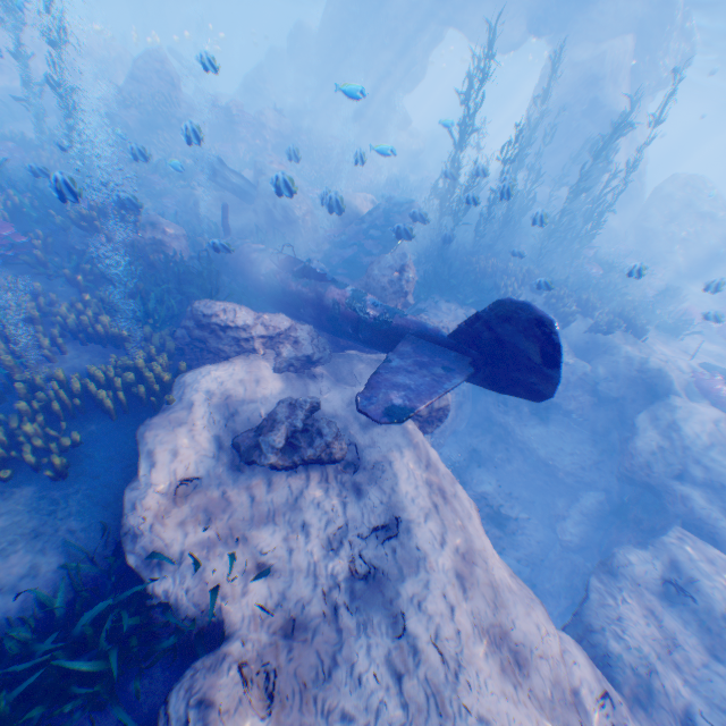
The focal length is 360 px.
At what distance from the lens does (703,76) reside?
110 ft

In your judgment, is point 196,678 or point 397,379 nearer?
point 196,678

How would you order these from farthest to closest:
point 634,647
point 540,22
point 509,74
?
point 509,74, point 540,22, point 634,647

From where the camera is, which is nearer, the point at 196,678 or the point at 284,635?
the point at 196,678

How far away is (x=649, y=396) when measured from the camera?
12.2 m

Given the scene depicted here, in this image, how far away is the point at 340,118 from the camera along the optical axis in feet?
101

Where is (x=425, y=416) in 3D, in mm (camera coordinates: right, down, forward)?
(1415, 1211, 8156)

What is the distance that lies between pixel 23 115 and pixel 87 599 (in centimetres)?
2706

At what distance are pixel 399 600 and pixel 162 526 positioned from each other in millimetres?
3282

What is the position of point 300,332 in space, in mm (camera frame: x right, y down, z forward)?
(-1411, -673, 8133)

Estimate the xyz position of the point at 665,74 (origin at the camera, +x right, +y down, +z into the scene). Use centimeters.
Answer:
(1753, -1674, 2105)

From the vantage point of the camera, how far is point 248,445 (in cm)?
579

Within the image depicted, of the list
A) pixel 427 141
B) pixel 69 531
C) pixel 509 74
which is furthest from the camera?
pixel 509 74

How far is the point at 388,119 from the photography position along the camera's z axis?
30.6 m

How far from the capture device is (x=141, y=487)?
500 centimetres

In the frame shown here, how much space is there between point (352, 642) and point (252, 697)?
1189mm

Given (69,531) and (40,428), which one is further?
(40,428)

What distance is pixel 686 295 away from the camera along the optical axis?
63.9ft

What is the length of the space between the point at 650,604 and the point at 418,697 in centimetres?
635

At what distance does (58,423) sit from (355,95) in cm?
1023

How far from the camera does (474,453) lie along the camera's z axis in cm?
1512

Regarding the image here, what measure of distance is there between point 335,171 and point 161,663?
23229 mm

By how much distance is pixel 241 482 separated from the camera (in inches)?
227
